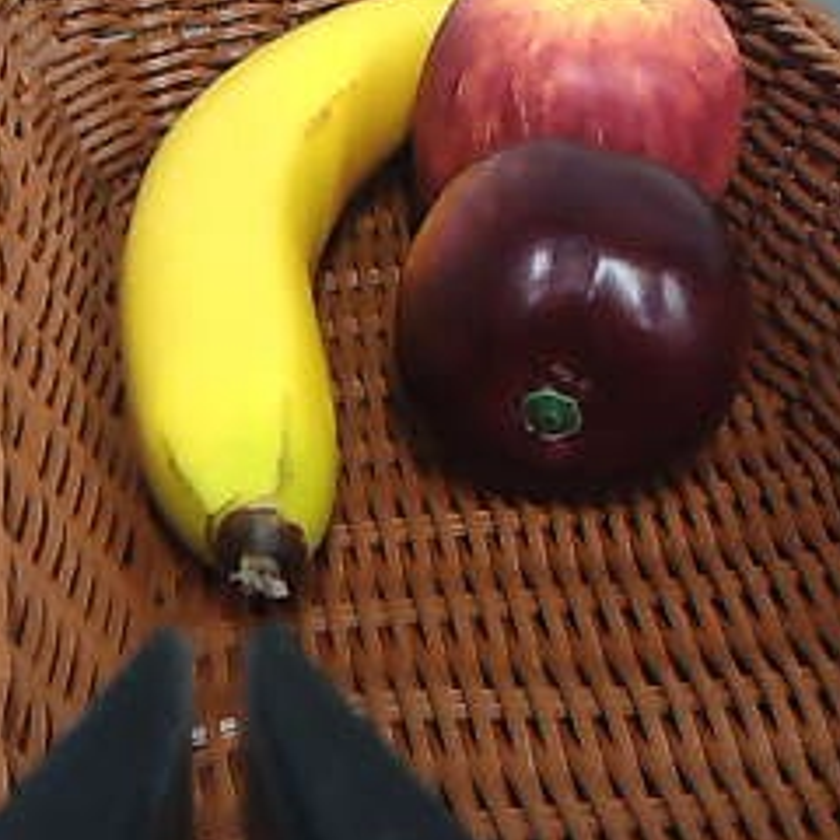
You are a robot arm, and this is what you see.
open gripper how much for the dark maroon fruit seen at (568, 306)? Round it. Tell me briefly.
The dark maroon fruit seen at (568, 306): about 6 cm.

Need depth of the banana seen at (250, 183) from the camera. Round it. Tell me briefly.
The banana seen at (250, 183) sits about 32 cm away.

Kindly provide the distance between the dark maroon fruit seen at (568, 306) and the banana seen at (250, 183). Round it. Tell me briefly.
~8 cm

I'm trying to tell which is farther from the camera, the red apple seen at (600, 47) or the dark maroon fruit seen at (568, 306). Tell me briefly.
The red apple, by depth.

